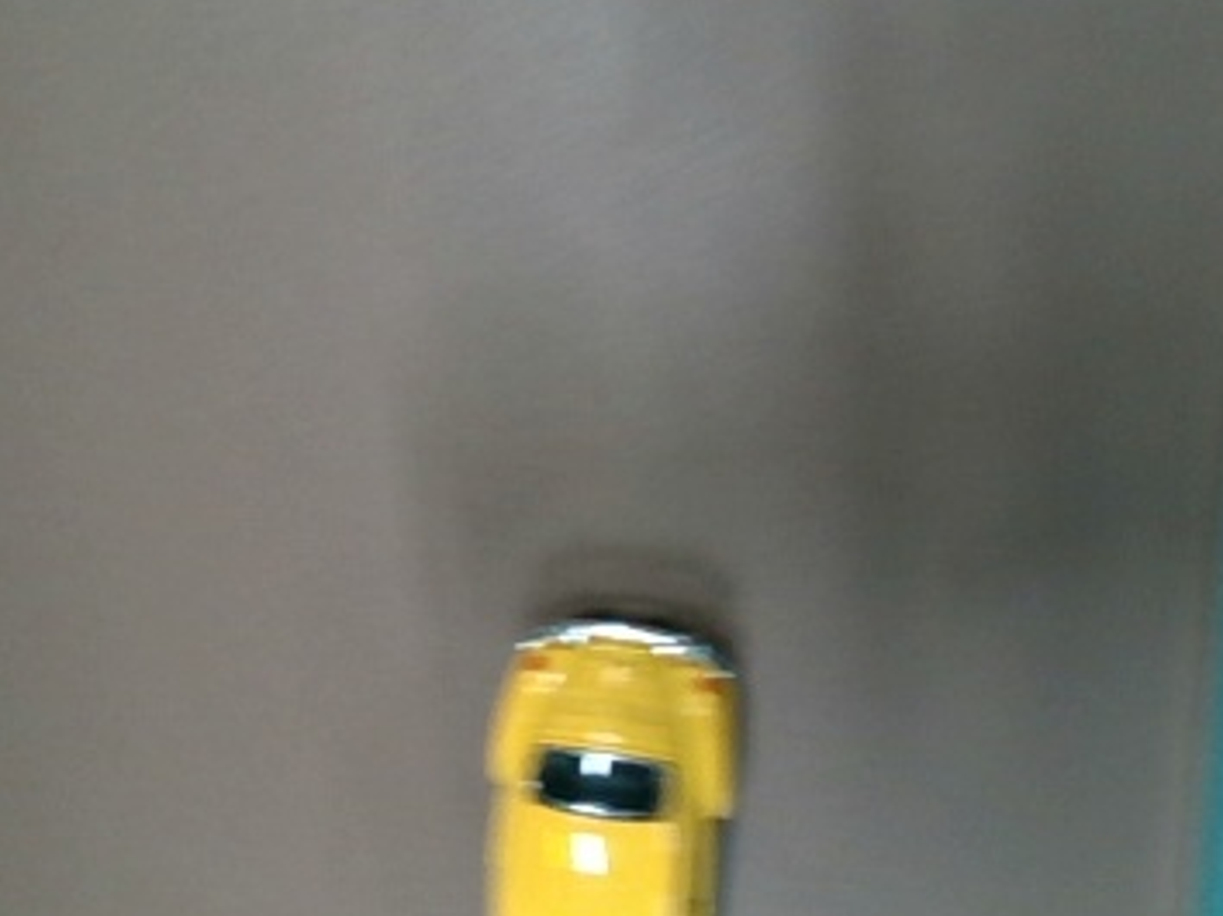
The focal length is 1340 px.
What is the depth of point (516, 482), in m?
0.264
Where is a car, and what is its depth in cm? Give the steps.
Pixel: (609, 872)
Edge pixels: (488, 850), (718, 872)
Size in the image = sqrt((718 - 488)^2 + (872 - 850)^2) = 231 px
Real size: about 4.5 cm
Depth = focal length * real size / size in the image = 1340 * 4.5 / 231 = 26.1 cm
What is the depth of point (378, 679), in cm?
28.6
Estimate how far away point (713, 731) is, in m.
0.256
